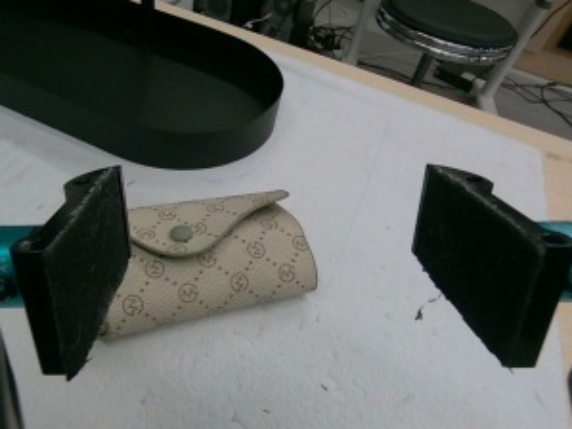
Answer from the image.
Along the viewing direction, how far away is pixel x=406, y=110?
Roughly 37.9 cm
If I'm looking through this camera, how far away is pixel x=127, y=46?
Roughly 36.0 cm
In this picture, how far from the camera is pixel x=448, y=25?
Roughly 93.9 cm
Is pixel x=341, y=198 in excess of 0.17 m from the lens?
Yes
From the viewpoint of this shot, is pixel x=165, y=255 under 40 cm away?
Yes
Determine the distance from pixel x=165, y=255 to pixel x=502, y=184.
Roughly 26.3 cm
